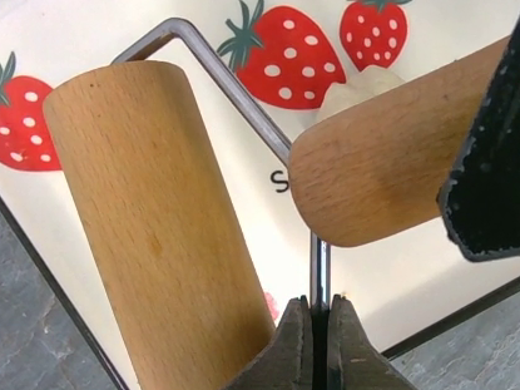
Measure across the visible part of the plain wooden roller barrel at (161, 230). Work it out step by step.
True size: about 3.7 cm
Edges: (93, 255), (232, 206)
Size in pixels = sqrt((232 - 93)^2 + (255 - 206)^2) = 147 px
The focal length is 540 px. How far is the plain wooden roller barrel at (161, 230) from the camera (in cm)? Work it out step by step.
Depth = focal length * true size / size in pixels = 540 * 3.7 / 147 = 13.6 cm
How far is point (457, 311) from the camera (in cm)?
27.1
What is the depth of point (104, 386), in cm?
29.9
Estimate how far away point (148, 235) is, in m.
0.132
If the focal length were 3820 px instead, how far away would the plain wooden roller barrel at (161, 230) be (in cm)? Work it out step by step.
Depth = focal length * true size / size in pixels = 3820 * 3.7 / 147 = 96.1 cm
